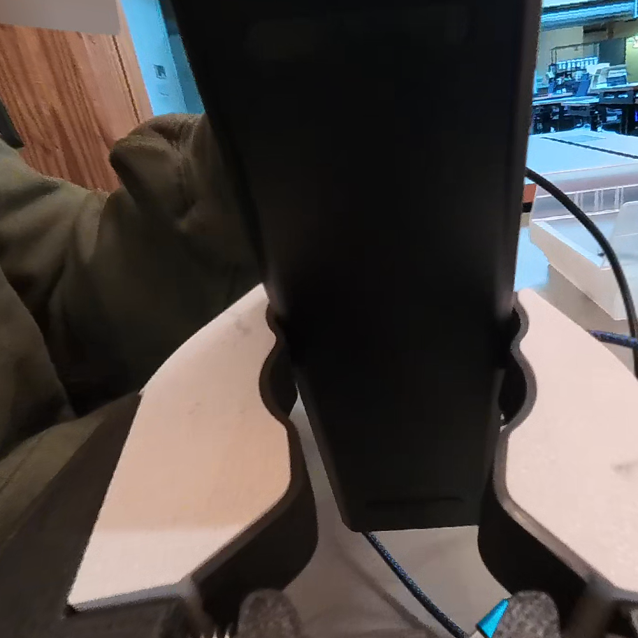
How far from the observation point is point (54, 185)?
376 mm

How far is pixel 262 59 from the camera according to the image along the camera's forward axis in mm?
74

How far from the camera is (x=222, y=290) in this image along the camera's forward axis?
331mm

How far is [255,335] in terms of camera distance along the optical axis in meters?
0.109

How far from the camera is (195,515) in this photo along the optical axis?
73 millimetres

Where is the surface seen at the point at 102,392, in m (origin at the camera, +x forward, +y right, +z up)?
(0.381, -0.144, -0.050)

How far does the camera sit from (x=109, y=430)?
9.0 centimetres

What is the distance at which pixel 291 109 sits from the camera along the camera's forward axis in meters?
0.079

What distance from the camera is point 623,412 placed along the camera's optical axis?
0.263 ft

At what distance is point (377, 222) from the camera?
0.090m

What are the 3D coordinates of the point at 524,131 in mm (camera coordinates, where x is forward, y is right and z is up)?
(77, 33, 30)
